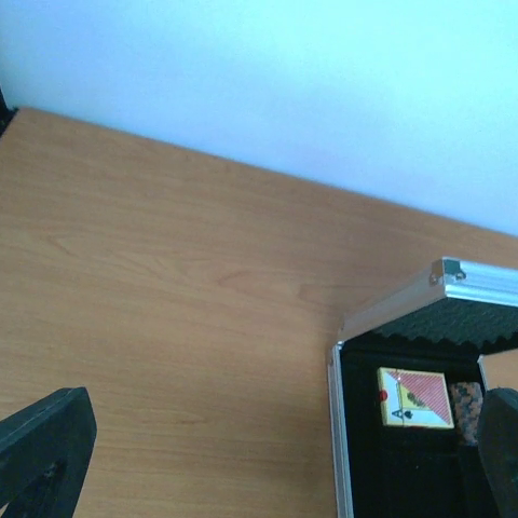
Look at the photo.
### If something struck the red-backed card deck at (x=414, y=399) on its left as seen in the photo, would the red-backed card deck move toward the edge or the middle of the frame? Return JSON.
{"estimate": "the edge"}

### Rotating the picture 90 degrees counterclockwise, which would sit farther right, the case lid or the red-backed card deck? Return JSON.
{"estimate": "the red-backed card deck"}

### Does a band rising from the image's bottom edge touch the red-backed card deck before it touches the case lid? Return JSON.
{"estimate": "yes"}

